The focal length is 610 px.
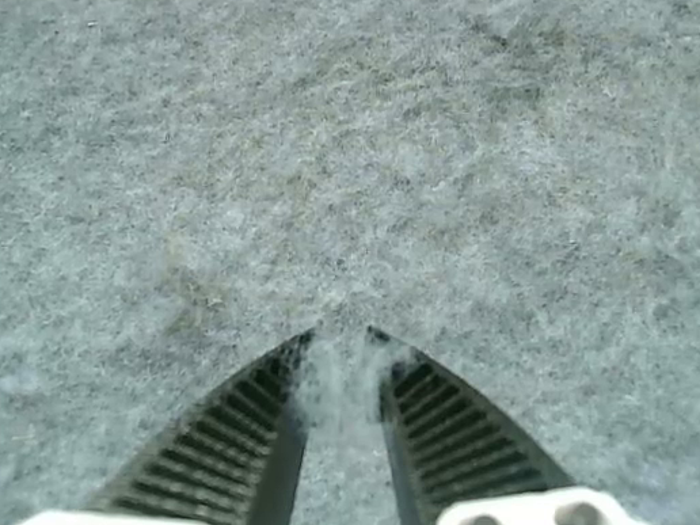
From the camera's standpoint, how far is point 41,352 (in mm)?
172

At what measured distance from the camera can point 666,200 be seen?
17.2cm

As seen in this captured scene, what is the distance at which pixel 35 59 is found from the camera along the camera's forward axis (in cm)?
20.5

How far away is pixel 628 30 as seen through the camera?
0.626ft

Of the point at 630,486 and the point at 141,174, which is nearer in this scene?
the point at 630,486

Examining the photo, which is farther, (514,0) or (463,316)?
(514,0)

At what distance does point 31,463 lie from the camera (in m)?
0.163

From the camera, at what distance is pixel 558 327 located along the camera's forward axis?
0.537 ft

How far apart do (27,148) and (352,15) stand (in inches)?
4.41

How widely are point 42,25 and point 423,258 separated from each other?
0.154 metres

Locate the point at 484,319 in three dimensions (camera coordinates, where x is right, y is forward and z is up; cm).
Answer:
(3.7, 16.6, -1.5)

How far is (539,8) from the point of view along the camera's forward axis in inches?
7.70

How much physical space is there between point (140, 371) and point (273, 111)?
8.7 centimetres

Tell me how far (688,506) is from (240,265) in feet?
0.427

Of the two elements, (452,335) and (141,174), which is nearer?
(452,335)

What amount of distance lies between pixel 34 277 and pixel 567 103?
0.545 ft

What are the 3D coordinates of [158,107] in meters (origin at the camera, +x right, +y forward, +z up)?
(-0.061, 0.195, 0.049)

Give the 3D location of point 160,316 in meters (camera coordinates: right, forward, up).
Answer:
(-0.053, 0.173, -0.015)

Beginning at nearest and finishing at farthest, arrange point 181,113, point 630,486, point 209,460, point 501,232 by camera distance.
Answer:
point 209,460 < point 630,486 < point 501,232 < point 181,113

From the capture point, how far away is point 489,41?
0.193 meters

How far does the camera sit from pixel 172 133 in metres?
0.192

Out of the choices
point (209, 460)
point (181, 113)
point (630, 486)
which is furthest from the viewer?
point (181, 113)

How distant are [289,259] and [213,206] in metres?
0.029
